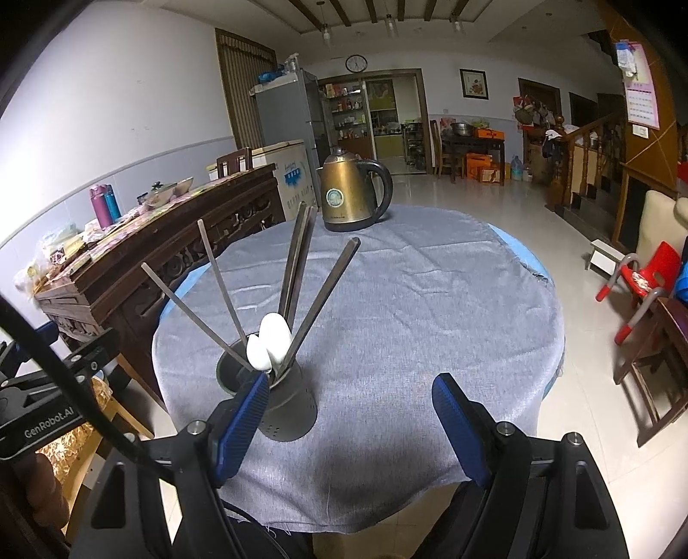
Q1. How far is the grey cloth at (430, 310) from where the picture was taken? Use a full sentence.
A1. Relative to the camera, the grey cloth at (430, 310) sits at a depth of 39.5 centimeters.

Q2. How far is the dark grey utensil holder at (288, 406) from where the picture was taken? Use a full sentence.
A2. Relative to the camera, the dark grey utensil holder at (288, 406) sits at a depth of 23.3 centimeters.

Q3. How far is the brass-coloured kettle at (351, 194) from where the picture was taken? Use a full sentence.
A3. Relative to the camera, the brass-coloured kettle at (351, 194) sits at a depth of 64.7 centimeters.

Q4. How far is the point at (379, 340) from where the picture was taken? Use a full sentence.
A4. Relative to the camera, the point at (379, 340) sits at a depth of 36.2 centimeters.

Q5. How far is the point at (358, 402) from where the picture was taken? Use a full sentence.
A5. Relative to the camera, the point at (358, 402) sits at a depth of 29.0 centimeters.

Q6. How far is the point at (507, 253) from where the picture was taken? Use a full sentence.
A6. Relative to the camera, the point at (507, 253) sits at a depth of 49.3 centimeters.

